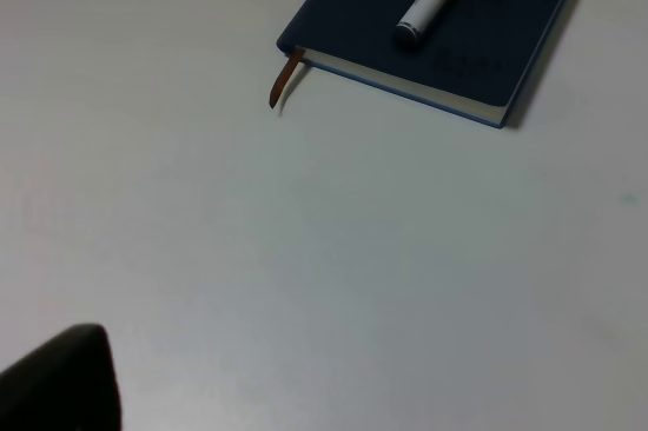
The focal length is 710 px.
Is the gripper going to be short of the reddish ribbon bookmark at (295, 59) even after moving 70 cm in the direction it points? No
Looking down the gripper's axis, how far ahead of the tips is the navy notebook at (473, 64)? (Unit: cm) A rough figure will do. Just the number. 31
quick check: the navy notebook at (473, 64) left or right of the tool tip right
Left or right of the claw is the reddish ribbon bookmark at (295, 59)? left
